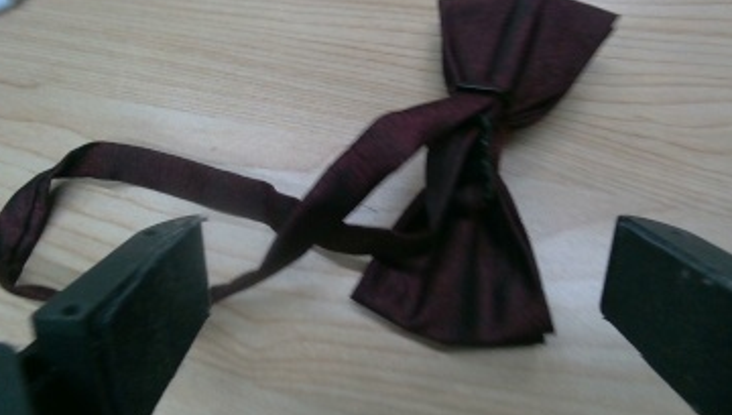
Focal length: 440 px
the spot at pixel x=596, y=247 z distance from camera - 0.137 metres.
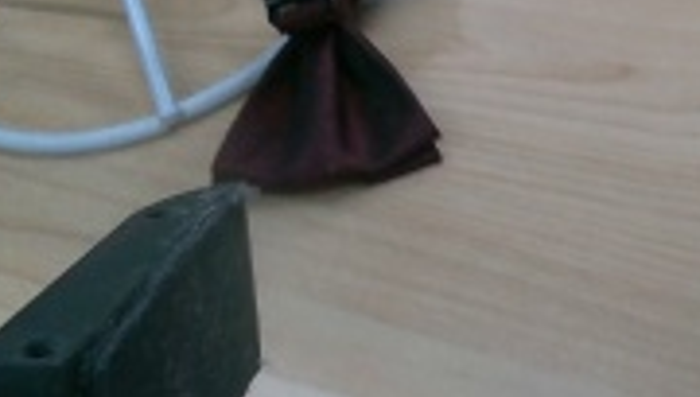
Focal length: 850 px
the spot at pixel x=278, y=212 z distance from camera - 0.219 metres.
